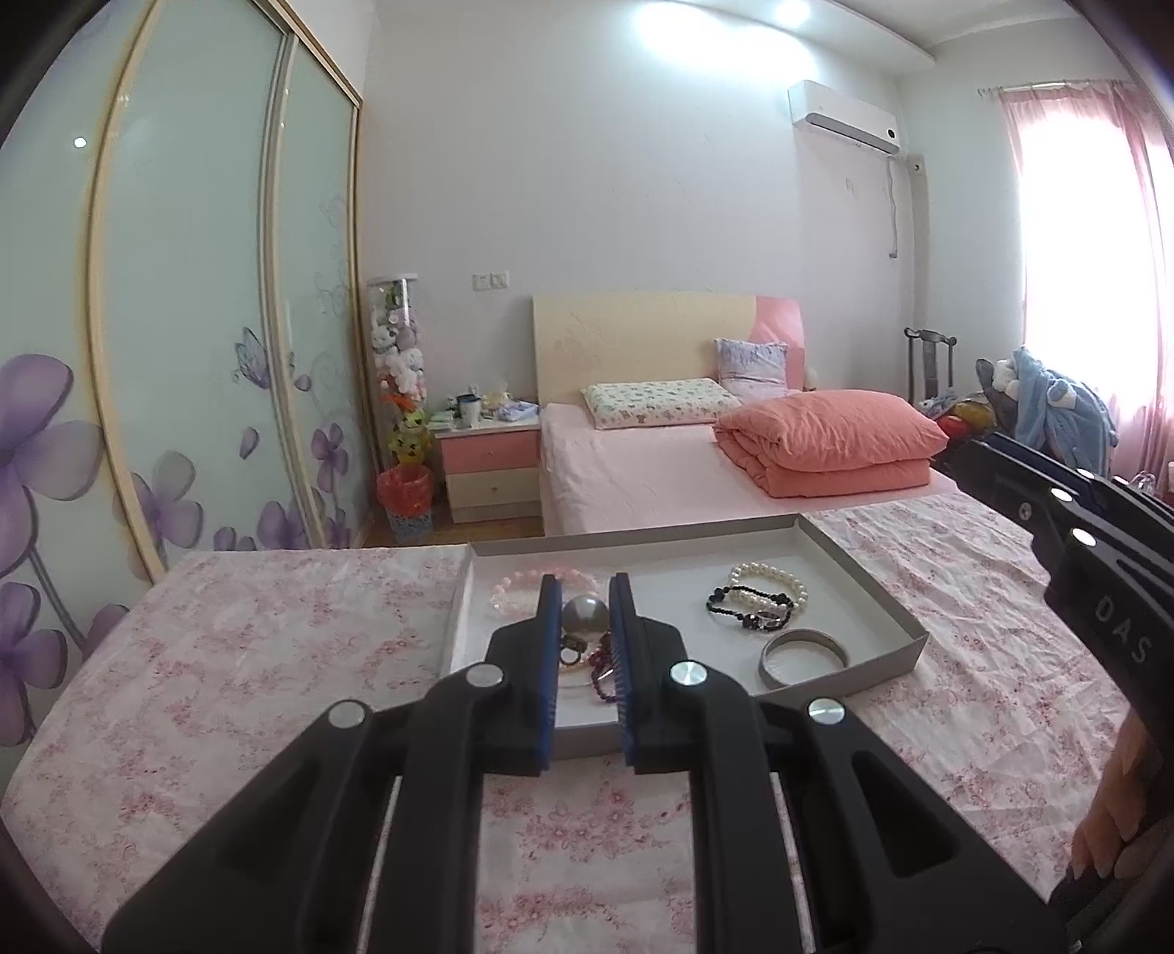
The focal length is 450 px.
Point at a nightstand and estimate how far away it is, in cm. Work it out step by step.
Pixel: (491, 461)
Opposite edges: (486, 420), (495, 519)
Apparent size = √((495 - 486)² + (519 - 420)²) = 99 px
Physical size ≈ 46.3 cm
Depth = focal length × physical size / apparent size = 450 × 46.3 / 99 = 210.5 cm
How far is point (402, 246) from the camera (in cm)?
189.6
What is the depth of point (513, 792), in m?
0.199
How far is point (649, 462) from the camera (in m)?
1.509
